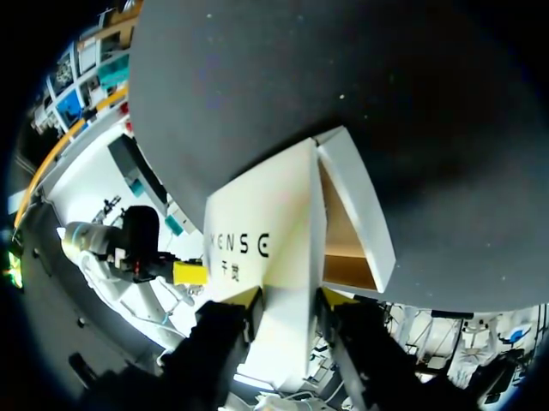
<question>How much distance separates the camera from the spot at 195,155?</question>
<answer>approximately 262 mm</answer>
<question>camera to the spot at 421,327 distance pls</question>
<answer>approximately 1606 mm</answer>
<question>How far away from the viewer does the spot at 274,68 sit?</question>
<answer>approximately 97 mm</answer>
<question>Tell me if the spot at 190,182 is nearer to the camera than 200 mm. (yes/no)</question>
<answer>no</answer>
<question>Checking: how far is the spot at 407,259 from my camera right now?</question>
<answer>approximately 149 mm</answer>
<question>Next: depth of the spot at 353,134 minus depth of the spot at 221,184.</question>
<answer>approximately -168 mm</answer>
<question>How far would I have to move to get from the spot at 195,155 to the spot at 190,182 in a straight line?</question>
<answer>approximately 126 mm</answer>
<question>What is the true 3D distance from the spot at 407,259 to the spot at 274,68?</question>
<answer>approximately 206 mm</answer>
